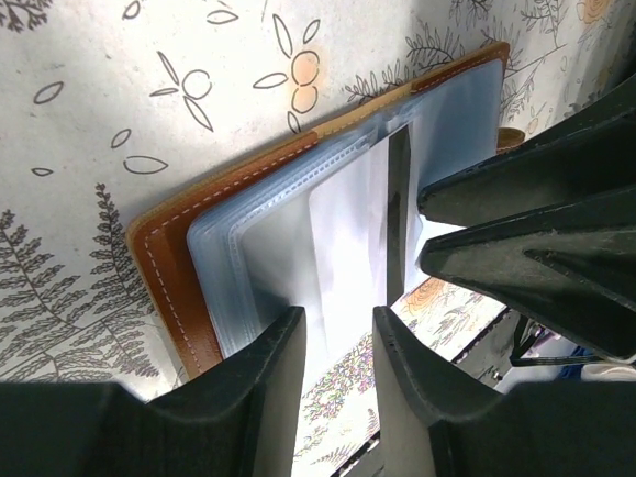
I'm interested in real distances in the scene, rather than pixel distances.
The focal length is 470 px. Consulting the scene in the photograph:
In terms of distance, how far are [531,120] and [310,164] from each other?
0.16m

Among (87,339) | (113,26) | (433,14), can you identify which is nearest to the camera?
(113,26)

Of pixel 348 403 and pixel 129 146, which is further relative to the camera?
pixel 348 403

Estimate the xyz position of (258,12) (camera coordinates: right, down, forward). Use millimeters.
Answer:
(-13, -51, 108)

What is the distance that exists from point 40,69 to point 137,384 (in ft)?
0.28

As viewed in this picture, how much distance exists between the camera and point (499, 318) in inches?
14.55

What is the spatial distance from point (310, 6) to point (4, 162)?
0.07 m

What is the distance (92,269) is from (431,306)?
0.19 metres

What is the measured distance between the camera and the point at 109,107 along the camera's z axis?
9.5 centimetres

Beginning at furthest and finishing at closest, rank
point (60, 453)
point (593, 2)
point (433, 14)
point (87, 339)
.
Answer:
point (593, 2)
point (433, 14)
point (87, 339)
point (60, 453)

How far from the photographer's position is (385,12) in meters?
0.14

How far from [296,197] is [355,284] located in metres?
0.05

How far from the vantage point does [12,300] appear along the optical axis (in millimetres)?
99

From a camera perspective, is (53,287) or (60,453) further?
(53,287)

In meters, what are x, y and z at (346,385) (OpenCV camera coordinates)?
(0.014, 0.071, 0.227)

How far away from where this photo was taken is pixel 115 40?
9.1 cm

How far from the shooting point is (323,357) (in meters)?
0.18

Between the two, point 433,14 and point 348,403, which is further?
point 348,403

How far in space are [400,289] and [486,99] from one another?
8.4 centimetres

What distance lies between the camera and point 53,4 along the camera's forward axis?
0.269 ft

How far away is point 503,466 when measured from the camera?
3.8 cm

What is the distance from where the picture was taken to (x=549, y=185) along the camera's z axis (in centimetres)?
16.7

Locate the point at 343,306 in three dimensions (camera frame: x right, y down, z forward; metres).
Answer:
(0.009, 0.025, 0.171)
